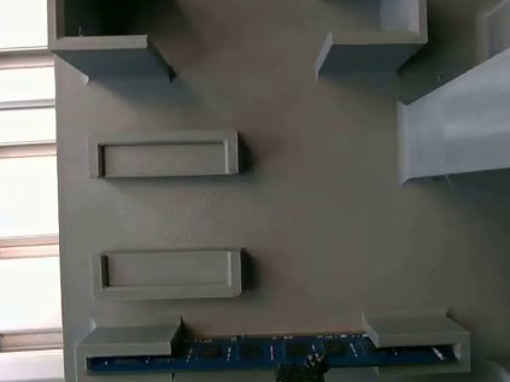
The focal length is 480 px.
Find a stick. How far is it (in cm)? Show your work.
Pixel: (235, 352)
Endpoints: (93, 357), (452, 347)
Size in pixels = sqrt((452 - 93)**2 + (357 - 347)**2) = 359 px
True size ~ 13.3 cm
Depth = focal length * true size / size in pixels = 480 * 13.3 / 359 = 17.8 cm
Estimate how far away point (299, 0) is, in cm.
19.5
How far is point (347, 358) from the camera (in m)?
0.18
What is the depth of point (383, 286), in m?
0.20
